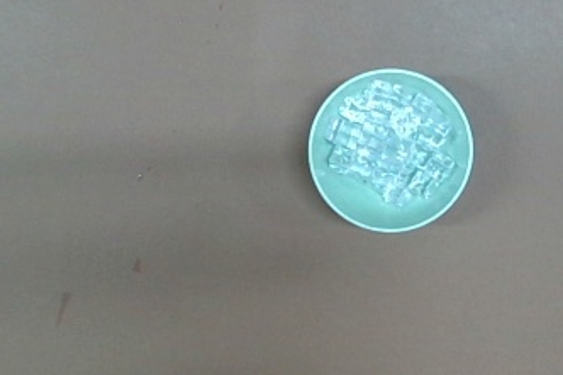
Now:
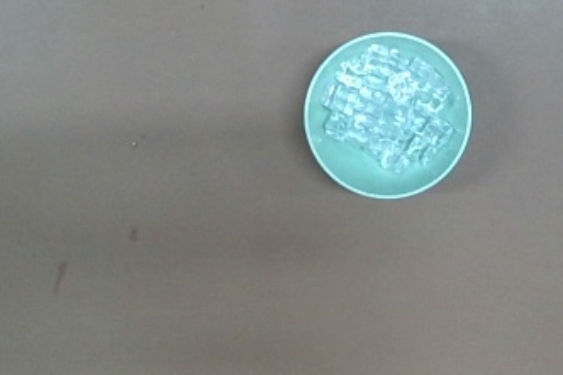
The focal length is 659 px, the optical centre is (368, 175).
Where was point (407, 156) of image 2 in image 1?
[410, 190]
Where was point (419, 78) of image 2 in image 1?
[422, 114]
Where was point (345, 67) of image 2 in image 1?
[348, 102]
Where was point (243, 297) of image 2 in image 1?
[245, 329]
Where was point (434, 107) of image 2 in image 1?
[436, 142]
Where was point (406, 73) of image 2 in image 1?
[408, 109]
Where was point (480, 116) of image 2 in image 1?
[482, 149]
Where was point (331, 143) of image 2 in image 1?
[334, 177]
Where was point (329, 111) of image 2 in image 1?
[333, 145]
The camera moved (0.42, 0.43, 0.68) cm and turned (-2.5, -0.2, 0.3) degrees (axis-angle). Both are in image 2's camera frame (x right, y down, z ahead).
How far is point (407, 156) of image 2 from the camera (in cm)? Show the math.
In image 1: (410, 190)
Lens distortion: small
With the camera's turn undone = (410, 190) rotated by (2.5, 0.2, -0.3) degrees = (412, 161)
Disparity in x = 412 − 407 = 5 px, too small to triangulate
Depth by eye ≈ 56.1 cm
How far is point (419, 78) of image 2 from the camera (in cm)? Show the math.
In image 1: (422, 114)
Lens distortion: small
With the camera's turn undone = (422, 114) rotated by (2.5, 0.2, -0.3) degrees = (424, 85)
Disparity in y = 85 − 78 = 7 px, too small to triangulate
Depth by eye ≈ 54.8 cm
